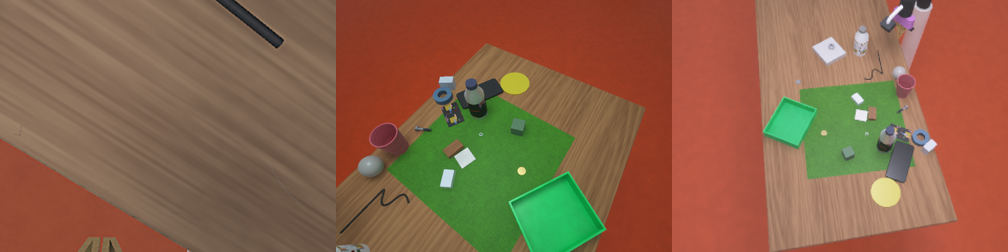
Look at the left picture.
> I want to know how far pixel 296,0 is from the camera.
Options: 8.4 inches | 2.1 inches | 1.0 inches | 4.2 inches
8.4 inches
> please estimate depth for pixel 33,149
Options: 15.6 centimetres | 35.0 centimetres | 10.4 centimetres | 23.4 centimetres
23.4 centimetres
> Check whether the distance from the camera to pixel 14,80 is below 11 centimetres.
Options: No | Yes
No
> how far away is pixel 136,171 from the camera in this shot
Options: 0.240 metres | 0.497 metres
0.240 metres
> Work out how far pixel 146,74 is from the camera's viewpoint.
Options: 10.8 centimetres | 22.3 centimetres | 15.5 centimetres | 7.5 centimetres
22.3 centimetres
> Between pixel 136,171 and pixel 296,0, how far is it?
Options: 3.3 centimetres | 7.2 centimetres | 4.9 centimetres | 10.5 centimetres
10.5 centimetres
